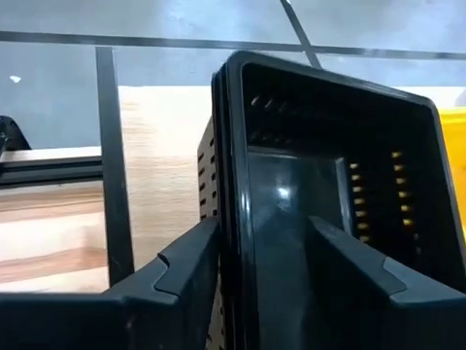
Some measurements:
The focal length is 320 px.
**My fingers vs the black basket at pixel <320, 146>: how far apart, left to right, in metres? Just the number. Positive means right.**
0.030

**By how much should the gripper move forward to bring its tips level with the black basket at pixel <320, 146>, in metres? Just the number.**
0.054

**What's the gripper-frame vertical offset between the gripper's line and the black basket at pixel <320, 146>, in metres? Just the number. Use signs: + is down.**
-0.017

